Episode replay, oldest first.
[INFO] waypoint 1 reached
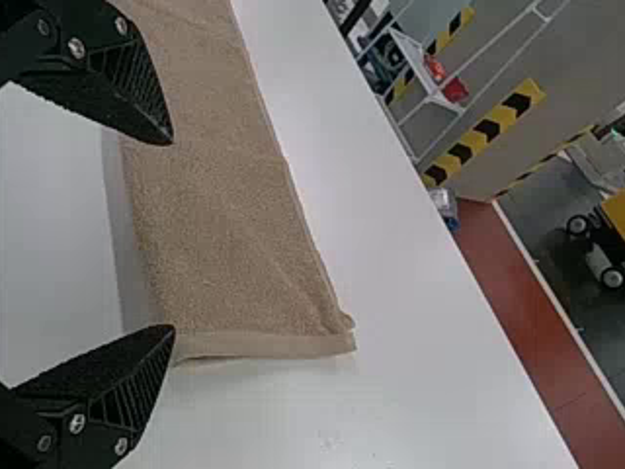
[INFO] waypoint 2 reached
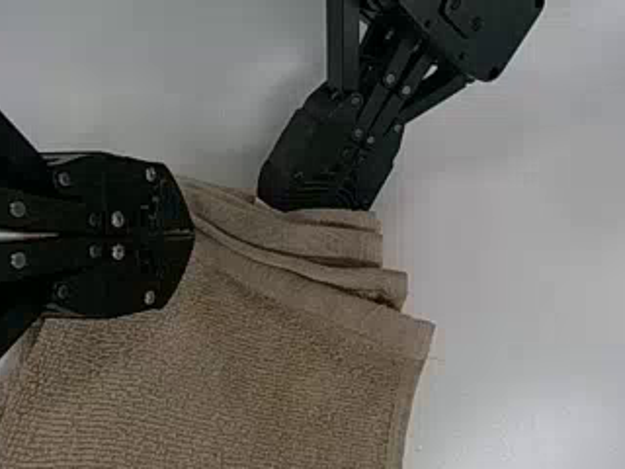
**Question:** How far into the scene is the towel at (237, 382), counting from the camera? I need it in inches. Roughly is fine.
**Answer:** Roughly 9 inches from the viewpoint.

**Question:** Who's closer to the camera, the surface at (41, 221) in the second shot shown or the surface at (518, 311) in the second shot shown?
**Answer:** Closer: the surface at (41, 221) in the second shot shown

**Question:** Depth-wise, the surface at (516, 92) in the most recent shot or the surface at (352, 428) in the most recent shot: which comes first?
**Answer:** The surface at (352, 428) in the most recent shot sits closer.

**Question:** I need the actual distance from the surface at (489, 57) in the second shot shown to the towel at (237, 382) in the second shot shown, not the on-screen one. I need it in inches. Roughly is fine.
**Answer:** They're about 8 inches apart.

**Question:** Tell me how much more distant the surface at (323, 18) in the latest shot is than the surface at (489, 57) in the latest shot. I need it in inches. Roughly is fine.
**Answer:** That's about 3 inches.

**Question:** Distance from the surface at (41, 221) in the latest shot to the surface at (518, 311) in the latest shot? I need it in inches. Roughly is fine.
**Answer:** They're about 11 inches apart.

